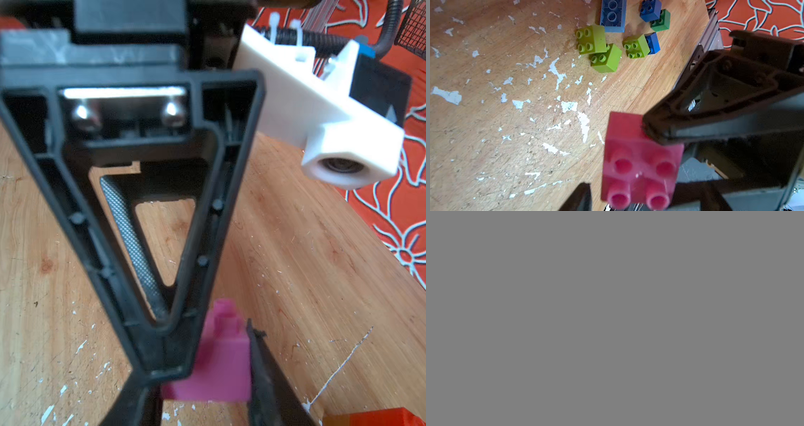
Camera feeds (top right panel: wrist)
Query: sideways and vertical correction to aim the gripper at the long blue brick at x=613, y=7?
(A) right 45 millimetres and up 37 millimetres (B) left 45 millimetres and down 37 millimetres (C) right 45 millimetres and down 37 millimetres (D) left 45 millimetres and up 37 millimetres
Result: D
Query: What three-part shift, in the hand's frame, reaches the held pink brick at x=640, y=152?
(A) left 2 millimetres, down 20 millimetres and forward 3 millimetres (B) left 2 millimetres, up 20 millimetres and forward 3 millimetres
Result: B
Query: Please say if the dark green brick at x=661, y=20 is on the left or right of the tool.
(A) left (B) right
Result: B
